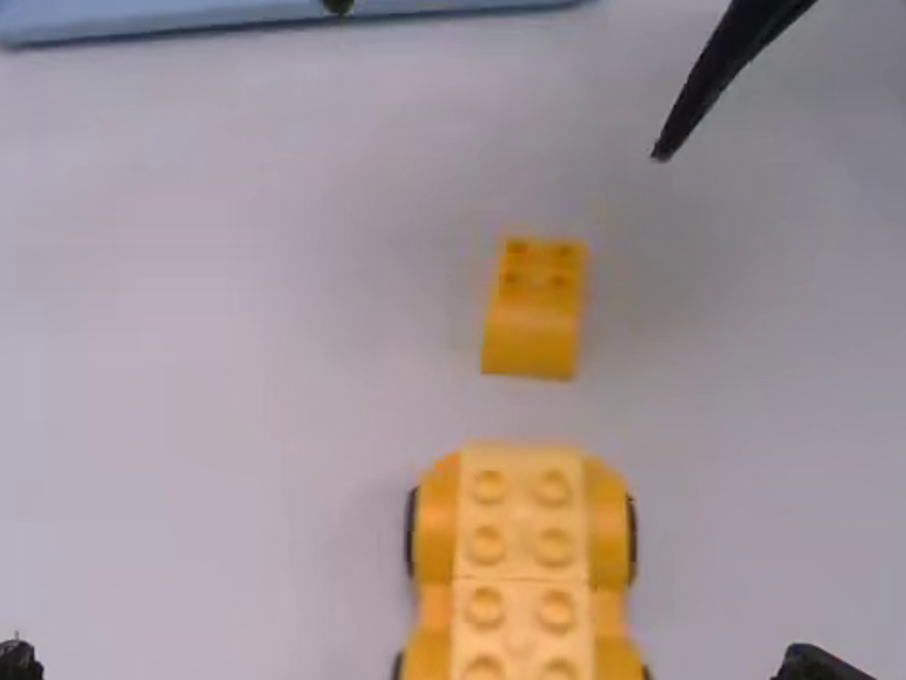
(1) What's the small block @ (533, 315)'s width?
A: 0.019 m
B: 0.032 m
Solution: B
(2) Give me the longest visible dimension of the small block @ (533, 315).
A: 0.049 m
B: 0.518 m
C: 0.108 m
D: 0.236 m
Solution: A
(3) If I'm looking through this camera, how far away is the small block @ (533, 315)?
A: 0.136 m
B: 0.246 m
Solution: B
